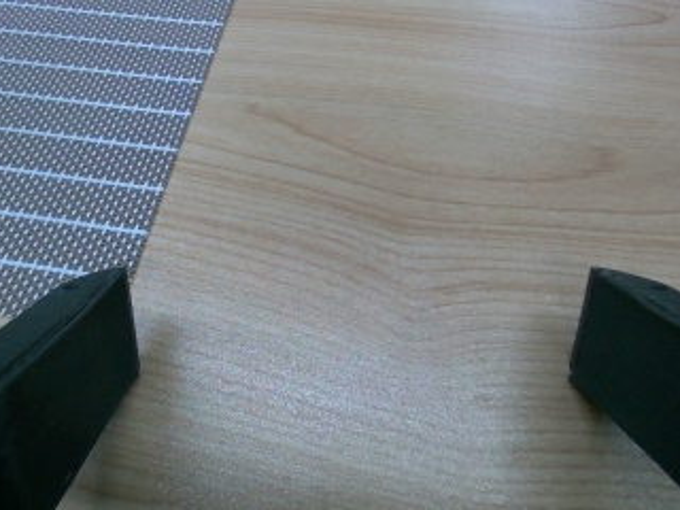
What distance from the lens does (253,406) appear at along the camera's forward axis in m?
0.093

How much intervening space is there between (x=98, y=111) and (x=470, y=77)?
4.25 inches

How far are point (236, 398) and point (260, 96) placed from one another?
84 millimetres

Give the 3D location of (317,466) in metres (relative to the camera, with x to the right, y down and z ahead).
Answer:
(-0.004, 0.041, 0.089)

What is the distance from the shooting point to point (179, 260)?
10.7 centimetres

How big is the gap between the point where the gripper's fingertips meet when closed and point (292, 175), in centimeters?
3.3

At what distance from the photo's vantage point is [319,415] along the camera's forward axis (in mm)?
93

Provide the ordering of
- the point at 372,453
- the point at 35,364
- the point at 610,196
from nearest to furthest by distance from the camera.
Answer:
1. the point at 35,364
2. the point at 372,453
3. the point at 610,196

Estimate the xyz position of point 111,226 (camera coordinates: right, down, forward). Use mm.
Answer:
(-56, -7, 110)

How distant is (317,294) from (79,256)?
0.057 meters

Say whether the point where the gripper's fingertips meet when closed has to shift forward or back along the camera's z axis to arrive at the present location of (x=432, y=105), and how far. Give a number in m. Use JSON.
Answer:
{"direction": "forward", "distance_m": 0.020}

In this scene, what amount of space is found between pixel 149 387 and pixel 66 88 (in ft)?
0.306

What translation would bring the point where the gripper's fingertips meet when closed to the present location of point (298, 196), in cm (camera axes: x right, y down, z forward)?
(-1.3, -2.3, 0.4)

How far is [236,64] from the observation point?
136 millimetres

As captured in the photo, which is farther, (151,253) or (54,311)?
(151,253)

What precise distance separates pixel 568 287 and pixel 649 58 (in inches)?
3.44

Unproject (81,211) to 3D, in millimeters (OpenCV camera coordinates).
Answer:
(-64, -11, 111)

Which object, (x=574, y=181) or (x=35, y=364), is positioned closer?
(x=35, y=364)

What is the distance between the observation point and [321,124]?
0.127 meters

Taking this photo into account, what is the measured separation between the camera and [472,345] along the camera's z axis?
0.332ft

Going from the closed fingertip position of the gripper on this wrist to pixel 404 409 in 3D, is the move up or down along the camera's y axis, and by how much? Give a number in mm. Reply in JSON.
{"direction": "down", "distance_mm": 23}

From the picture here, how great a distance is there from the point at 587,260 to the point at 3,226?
14.2 centimetres

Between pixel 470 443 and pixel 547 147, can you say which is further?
pixel 547 147

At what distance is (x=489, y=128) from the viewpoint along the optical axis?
12.9 centimetres

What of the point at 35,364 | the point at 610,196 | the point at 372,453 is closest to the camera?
the point at 35,364

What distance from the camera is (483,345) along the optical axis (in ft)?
0.333

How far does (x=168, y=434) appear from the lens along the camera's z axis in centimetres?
8.9
